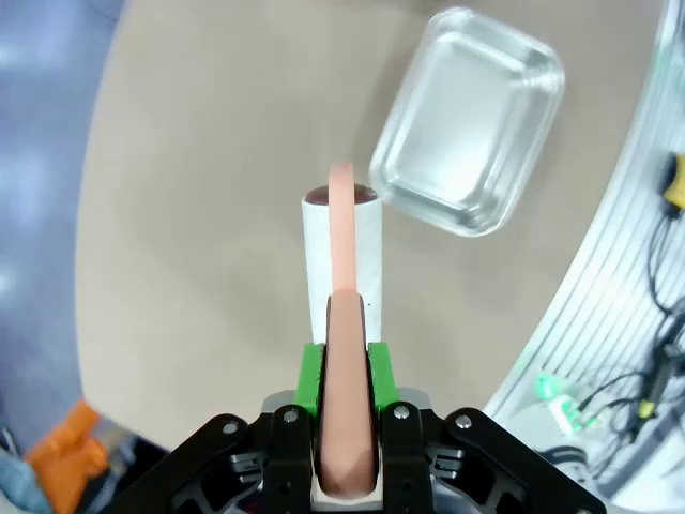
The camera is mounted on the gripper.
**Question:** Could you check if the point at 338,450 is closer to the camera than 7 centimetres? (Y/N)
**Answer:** N.

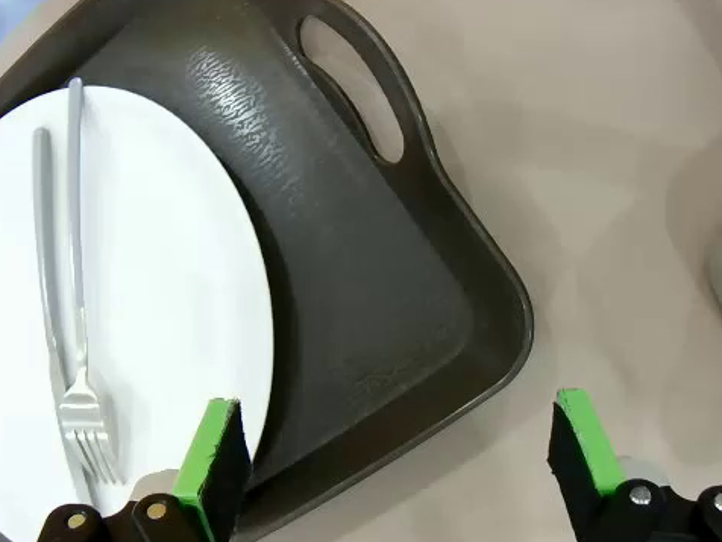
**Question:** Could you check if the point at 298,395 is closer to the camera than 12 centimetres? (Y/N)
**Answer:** N.

